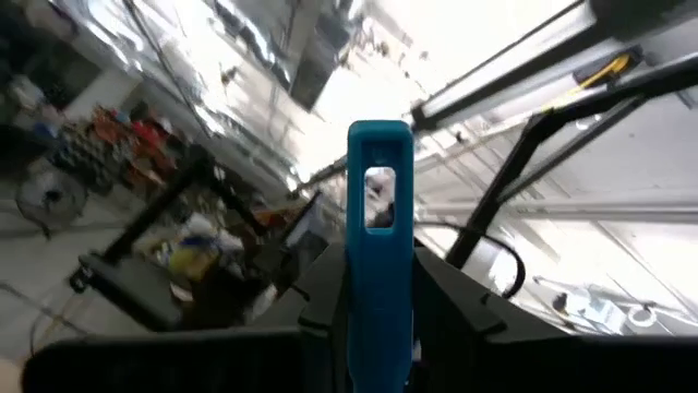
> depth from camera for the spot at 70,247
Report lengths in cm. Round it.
295 cm
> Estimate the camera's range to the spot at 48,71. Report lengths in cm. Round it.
324 cm
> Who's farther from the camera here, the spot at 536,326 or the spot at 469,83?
the spot at 469,83
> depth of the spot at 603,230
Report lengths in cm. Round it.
199 cm
